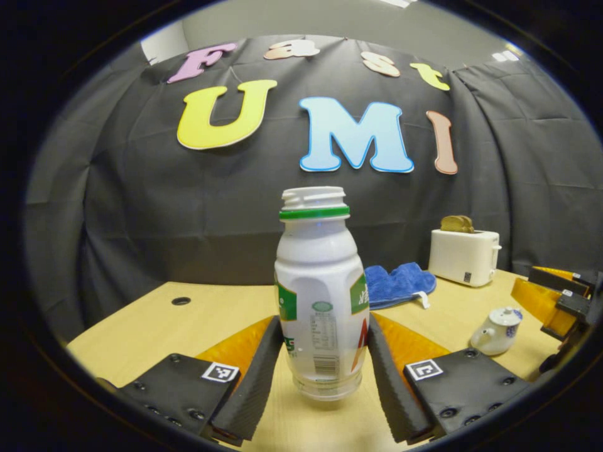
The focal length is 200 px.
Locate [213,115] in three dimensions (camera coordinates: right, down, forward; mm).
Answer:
(-326, -449, 569)

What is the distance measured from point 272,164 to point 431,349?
606 mm

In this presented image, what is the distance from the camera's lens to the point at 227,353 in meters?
0.083

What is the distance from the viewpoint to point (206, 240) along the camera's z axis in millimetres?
583

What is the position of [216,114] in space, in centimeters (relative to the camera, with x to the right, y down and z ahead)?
(-31.7, -45.1, 57.0)

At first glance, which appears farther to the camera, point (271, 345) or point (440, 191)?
point (440, 191)

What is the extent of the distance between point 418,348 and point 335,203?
4.00 inches

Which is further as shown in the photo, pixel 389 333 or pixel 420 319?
pixel 420 319

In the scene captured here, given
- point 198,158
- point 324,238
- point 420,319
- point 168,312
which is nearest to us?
point 324,238

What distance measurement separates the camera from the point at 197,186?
1.885ft

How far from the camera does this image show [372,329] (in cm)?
10.5

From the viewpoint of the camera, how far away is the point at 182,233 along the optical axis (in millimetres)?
579

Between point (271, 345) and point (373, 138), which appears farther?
point (373, 138)

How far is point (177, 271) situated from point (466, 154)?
4.128ft

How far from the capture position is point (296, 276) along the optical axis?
0.311 feet

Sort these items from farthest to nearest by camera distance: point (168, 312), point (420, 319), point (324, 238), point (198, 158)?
point (198, 158)
point (168, 312)
point (420, 319)
point (324, 238)

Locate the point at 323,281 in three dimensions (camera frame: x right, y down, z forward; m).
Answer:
(0.010, 0.030, 0.091)

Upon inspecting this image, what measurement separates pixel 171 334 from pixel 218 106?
79.5 cm

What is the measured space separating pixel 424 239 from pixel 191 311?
75.7cm

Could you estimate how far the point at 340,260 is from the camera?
0.313ft

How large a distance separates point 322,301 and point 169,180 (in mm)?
701

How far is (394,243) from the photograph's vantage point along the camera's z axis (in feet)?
1.967

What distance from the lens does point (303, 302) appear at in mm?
95
